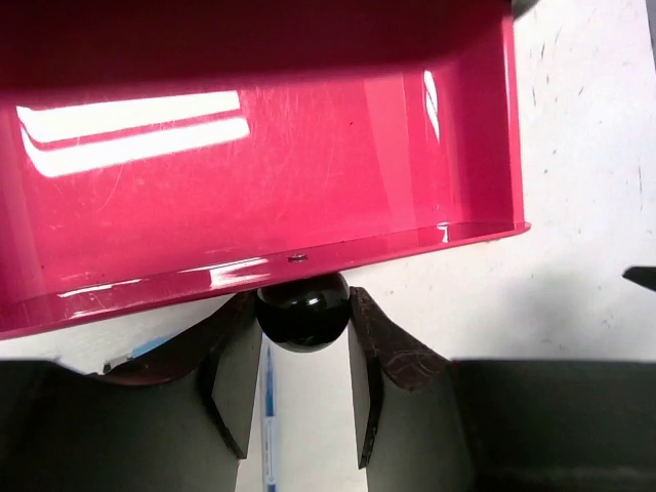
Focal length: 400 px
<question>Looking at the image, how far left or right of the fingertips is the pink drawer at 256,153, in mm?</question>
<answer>16 millimetres to the left</answer>
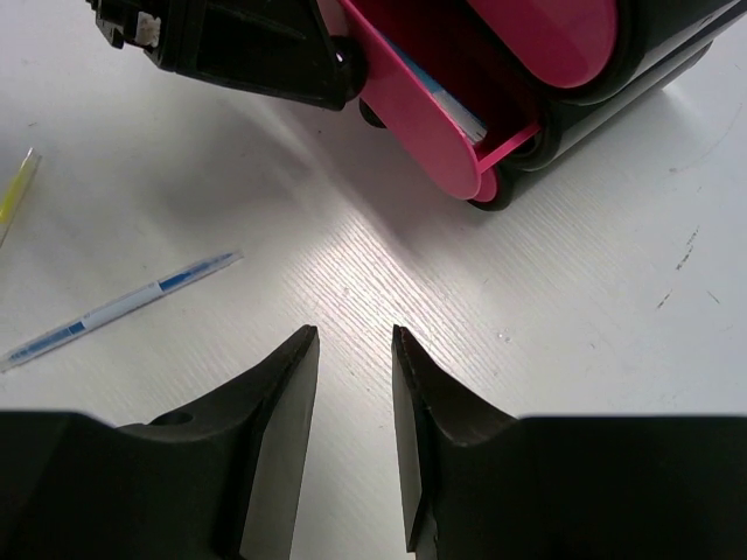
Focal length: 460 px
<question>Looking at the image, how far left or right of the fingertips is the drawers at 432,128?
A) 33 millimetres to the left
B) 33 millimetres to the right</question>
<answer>B)</answer>
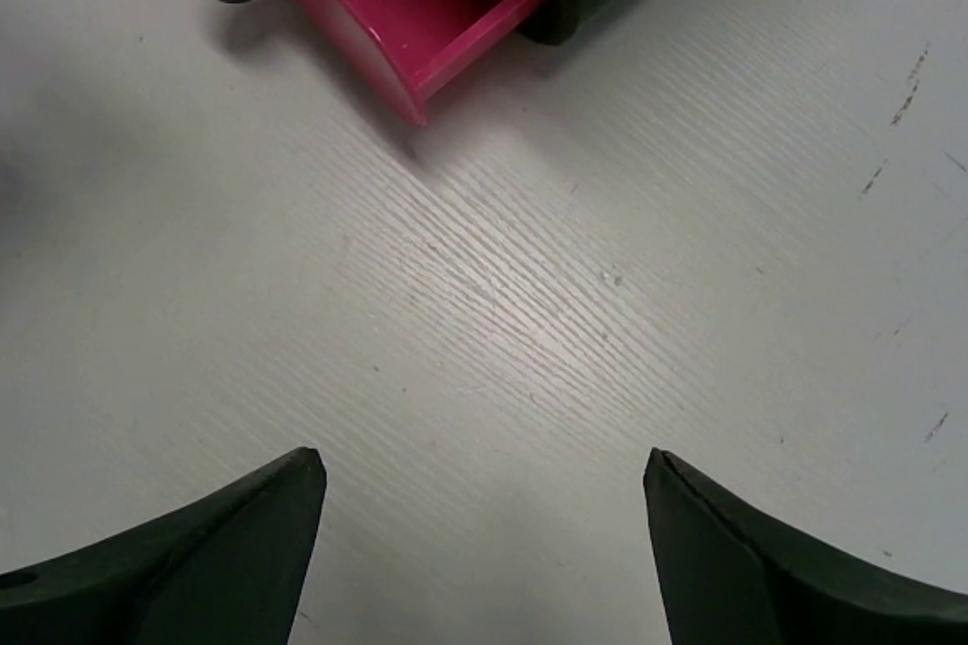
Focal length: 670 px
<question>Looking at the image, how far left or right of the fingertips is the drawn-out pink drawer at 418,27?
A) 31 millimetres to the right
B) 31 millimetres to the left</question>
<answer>B)</answer>
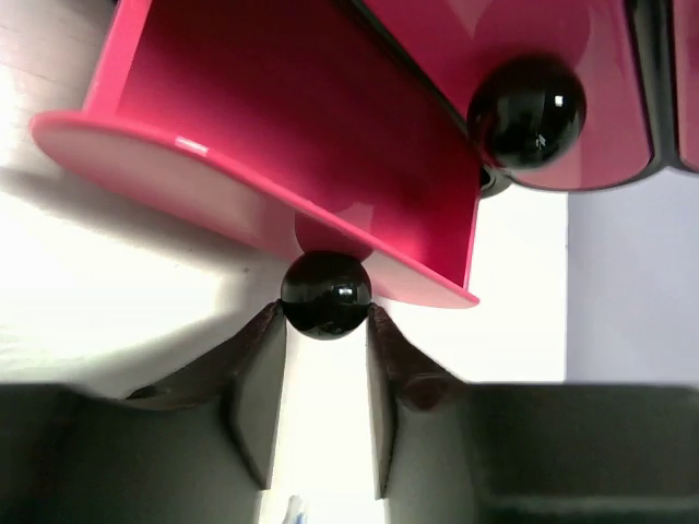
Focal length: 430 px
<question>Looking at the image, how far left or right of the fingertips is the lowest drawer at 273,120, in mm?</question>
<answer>19 millimetres to the left</answer>
